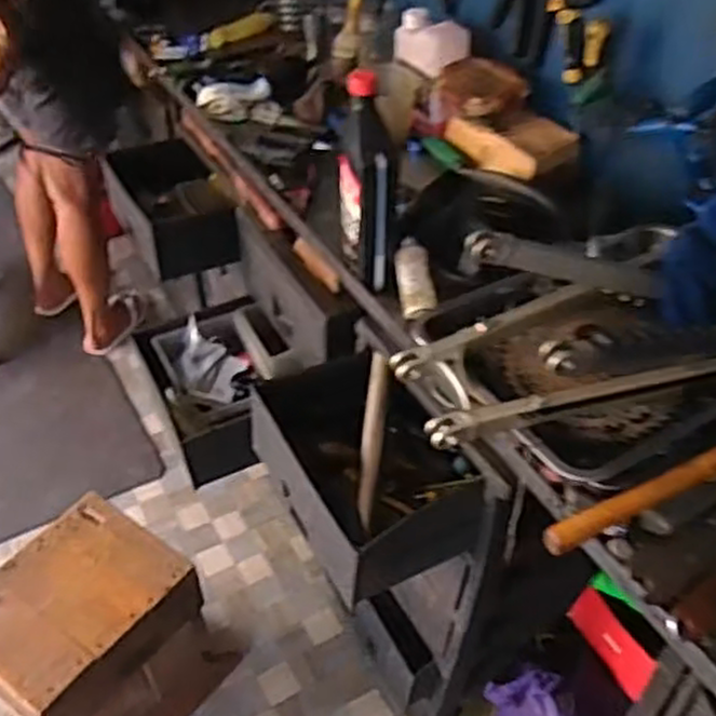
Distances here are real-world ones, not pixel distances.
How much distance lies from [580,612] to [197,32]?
1.314 meters

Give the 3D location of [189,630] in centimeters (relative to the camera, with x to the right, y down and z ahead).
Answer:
(-29.4, 47.6, 136.8)

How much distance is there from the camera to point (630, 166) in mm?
1102

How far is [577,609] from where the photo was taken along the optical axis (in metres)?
1.280

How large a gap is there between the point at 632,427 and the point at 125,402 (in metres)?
1.560

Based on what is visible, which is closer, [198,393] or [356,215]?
[356,215]

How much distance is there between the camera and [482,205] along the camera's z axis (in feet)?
3.528

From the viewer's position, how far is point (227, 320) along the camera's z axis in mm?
1443

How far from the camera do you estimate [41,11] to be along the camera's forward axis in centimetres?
154.4

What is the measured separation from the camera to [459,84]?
1.187 metres

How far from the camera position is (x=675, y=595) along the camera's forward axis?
26.37 inches

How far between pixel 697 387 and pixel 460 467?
1.283 feet

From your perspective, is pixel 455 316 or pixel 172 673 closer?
pixel 455 316

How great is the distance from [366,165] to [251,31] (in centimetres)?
90.1

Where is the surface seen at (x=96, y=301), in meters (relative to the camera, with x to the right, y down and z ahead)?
(-0.682, -0.145, 2.083)

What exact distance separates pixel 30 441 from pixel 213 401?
794 millimetres

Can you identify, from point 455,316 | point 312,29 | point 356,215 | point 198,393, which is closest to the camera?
point 455,316

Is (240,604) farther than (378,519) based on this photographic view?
Yes

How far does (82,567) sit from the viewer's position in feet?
4.098

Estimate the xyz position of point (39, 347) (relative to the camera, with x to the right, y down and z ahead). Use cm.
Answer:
(-89.1, -2.8, 223.2)

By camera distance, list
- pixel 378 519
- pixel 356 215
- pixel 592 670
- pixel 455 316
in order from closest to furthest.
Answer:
pixel 455 316
pixel 356 215
pixel 378 519
pixel 592 670

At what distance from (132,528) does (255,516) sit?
545mm

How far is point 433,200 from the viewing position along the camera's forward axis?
1.151m
